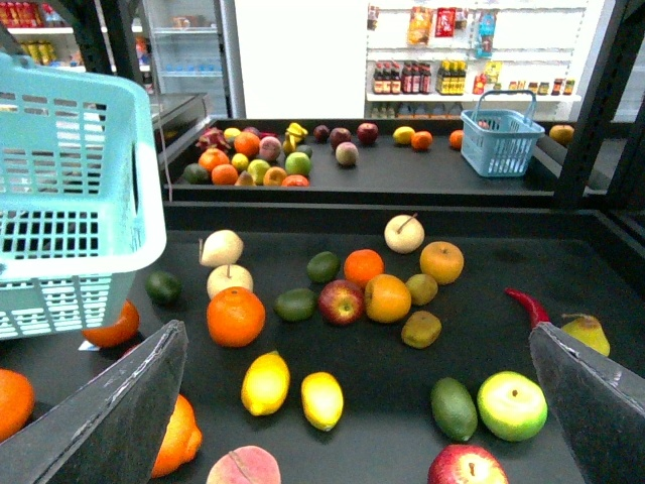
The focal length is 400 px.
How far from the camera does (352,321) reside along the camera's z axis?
0.69m

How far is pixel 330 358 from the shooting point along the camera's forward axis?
64.2 centimetres

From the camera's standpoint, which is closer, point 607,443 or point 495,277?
point 607,443

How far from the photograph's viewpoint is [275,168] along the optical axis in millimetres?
1235

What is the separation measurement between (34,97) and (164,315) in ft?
1.34

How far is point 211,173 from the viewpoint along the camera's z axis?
51.09 inches

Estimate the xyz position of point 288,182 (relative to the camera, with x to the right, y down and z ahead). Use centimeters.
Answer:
(-9.9, -18.9, 117.0)

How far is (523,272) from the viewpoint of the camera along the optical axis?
835 mm

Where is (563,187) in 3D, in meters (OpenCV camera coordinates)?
(0.583, -0.145, 0.964)

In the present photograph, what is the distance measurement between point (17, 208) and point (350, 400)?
0.52m

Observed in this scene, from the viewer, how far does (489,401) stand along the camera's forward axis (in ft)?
1.68

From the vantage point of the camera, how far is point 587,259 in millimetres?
874

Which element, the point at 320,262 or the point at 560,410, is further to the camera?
the point at 320,262

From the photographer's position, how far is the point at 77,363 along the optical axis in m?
0.63

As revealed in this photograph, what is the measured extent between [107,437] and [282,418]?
52.2 cm

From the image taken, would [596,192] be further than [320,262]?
Yes

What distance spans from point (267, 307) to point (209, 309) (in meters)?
0.13

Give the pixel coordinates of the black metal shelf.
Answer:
[564,253]
